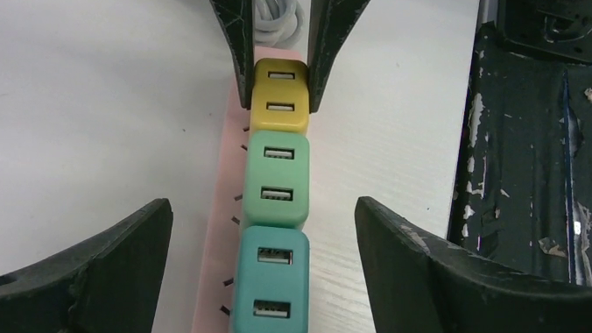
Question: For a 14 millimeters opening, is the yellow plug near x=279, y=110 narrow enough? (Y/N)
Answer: N

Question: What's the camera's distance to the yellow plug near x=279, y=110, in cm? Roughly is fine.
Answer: Approximately 16 centimeters.

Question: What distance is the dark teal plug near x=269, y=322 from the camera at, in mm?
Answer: 123 millimeters or so.

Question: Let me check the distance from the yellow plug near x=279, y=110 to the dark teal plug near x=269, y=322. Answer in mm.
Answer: Approximately 85 millimeters.

